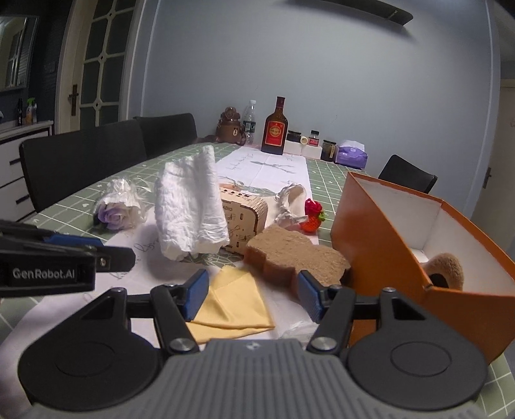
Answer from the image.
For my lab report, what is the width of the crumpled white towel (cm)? 7.7 centimetres
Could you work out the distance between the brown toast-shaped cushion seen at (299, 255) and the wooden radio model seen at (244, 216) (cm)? 7.8 centimetres
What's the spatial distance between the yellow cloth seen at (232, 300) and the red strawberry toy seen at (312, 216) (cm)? 20.3 centimetres
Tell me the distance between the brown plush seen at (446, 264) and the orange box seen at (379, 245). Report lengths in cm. 7.6 centimetres
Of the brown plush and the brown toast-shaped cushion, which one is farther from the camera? the brown toast-shaped cushion
